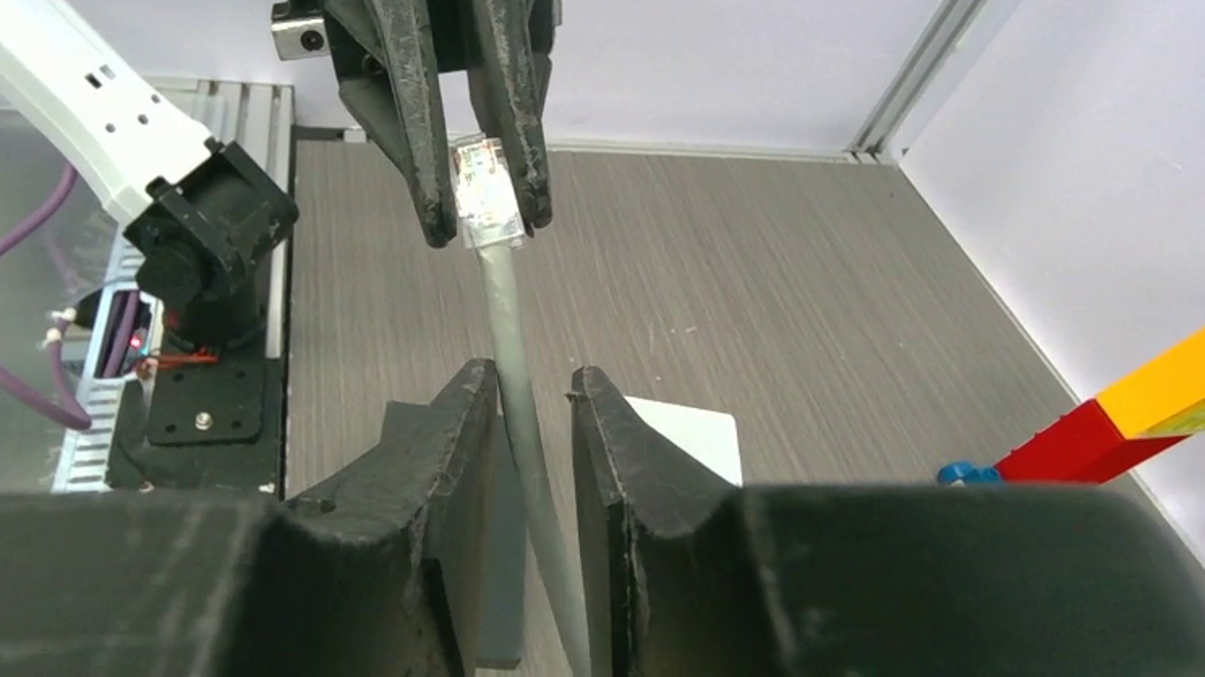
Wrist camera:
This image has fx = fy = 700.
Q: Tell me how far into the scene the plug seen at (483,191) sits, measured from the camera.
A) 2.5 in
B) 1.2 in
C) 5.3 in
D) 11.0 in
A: C)
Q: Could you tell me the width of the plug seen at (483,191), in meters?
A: 0.011 m
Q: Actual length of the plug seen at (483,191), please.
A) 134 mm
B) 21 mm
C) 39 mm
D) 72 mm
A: B)
